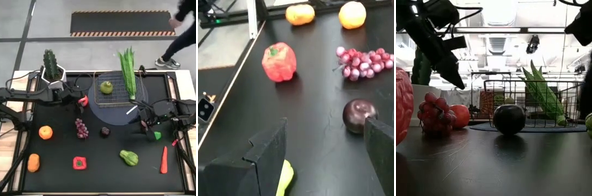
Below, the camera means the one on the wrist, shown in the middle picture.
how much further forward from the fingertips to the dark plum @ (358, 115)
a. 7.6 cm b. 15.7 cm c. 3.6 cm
b
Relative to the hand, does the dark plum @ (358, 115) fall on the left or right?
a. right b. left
a
